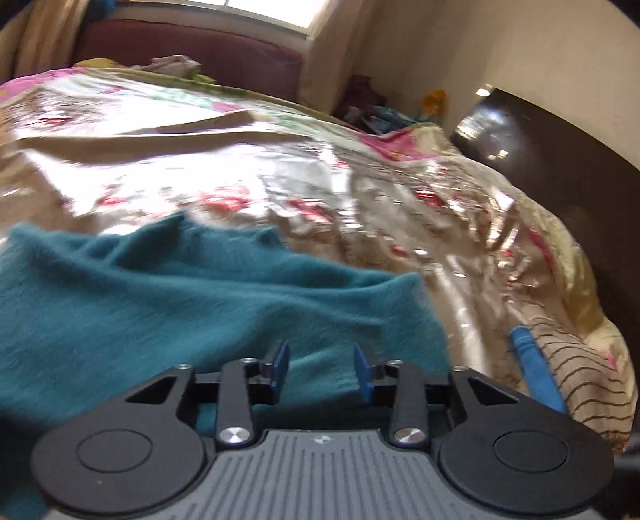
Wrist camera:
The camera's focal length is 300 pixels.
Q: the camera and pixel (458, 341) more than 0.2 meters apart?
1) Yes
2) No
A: 1) Yes
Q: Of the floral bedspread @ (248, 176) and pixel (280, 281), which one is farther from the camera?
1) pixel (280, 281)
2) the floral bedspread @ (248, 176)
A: 2) the floral bedspread @ (248, 176)
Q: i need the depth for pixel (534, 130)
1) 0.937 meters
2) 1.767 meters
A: 1) 0.937 meters
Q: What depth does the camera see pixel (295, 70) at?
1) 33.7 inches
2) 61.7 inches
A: 2) 61.7 inches
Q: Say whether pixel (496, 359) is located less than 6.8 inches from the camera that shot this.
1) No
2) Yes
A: 1) No
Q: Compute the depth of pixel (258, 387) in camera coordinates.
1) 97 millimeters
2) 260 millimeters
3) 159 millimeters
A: 1) 97 millimeters
